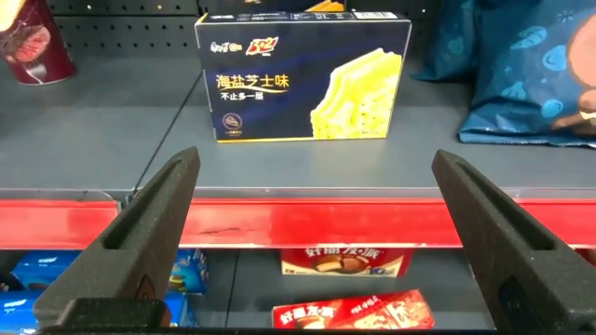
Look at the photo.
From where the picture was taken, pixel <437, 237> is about 24 cm away.
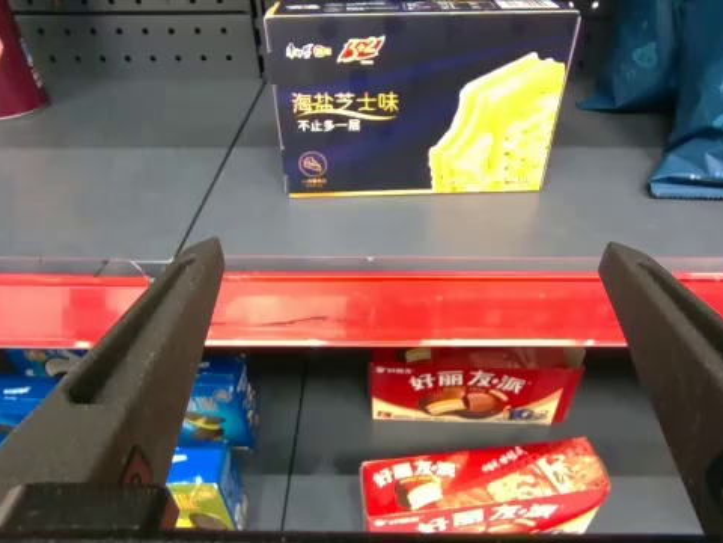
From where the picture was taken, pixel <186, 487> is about 47 cm away.
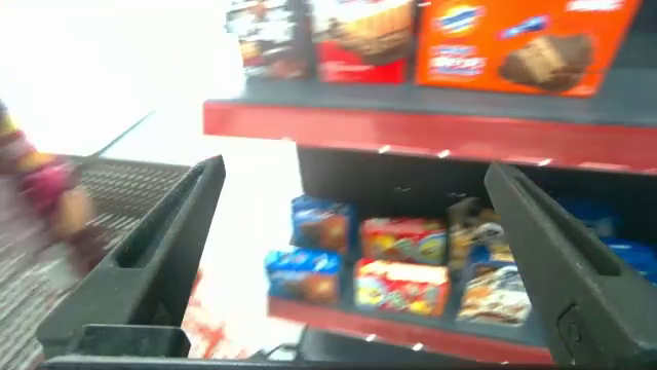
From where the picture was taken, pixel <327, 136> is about 36 cm away.
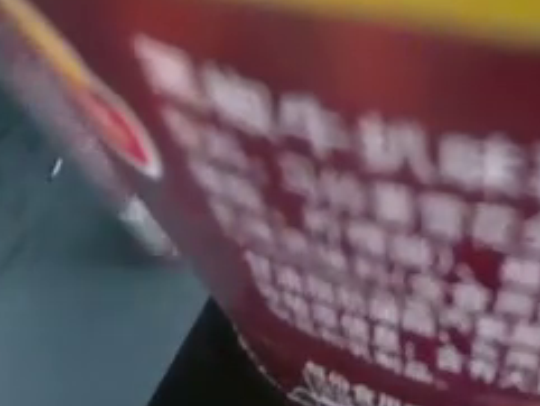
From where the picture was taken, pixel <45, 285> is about 38 cm away.
